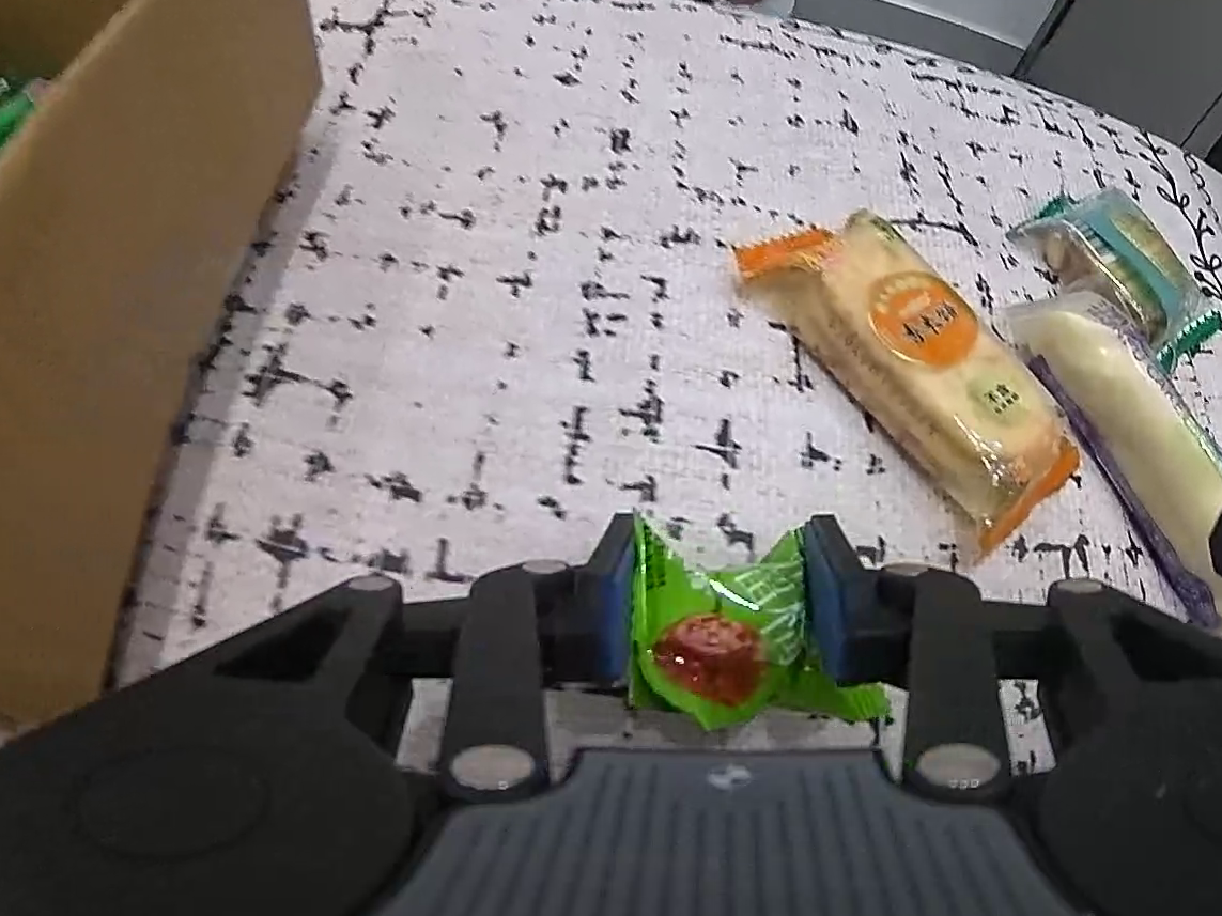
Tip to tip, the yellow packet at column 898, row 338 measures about 9.8 centimeters.
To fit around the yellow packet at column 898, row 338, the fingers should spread 4.1 centimeters.
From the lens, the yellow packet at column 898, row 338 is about 20.2 centimeters away.
